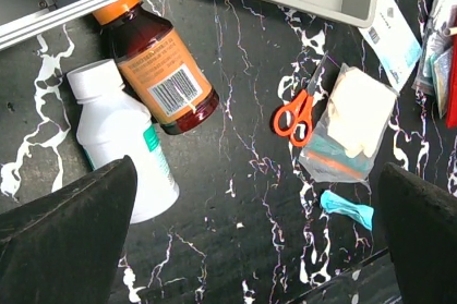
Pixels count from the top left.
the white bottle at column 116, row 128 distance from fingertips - 130 millimetres.
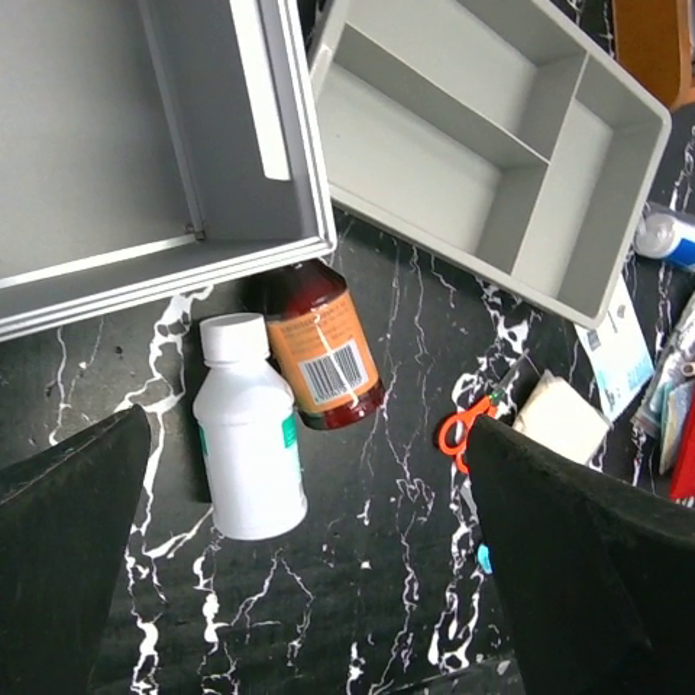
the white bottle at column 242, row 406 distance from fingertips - 99 millimetres.
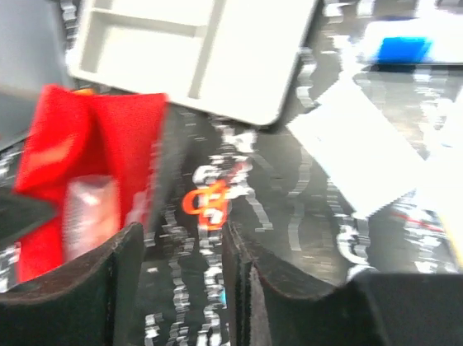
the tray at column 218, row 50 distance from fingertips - 231 millimetres.
